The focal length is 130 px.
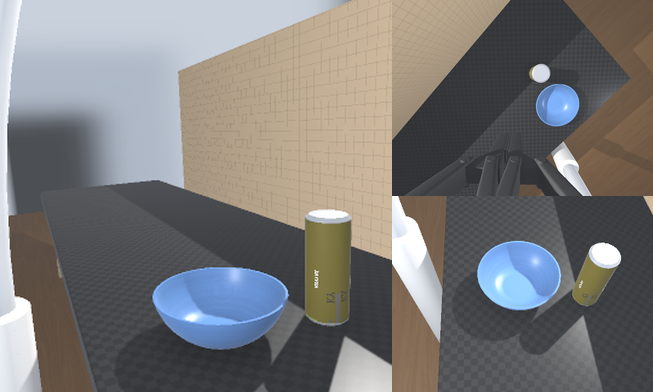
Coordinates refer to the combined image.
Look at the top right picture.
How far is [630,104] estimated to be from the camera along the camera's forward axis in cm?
123.9

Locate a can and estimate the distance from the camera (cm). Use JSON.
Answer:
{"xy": [540, 73], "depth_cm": 36.8}

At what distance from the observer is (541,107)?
0.511 metres

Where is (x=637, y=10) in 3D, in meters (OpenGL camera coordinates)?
(0.957, 0.724, -1.087)

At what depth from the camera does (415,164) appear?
56.0cm

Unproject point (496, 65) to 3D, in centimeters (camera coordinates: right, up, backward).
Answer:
(-9.9, 12.1, -49.1)

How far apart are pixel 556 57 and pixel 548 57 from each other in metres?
0.029

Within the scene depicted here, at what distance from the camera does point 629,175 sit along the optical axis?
1.386 meters

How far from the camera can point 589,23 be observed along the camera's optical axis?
109.6 cm

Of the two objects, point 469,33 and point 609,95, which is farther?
point 469,33

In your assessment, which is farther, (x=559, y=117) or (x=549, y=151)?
(x=549, y=151)

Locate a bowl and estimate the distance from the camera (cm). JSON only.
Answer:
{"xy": [557, 105], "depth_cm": 52.1}

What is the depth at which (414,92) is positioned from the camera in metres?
0.686

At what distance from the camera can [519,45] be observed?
0.479 m

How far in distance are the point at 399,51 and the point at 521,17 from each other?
42.3cm

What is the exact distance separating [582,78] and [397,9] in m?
0.595

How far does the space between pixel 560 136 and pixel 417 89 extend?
759 mm

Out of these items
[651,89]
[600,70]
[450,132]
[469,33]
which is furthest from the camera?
[651,89]

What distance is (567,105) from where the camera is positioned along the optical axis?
0.513 metres
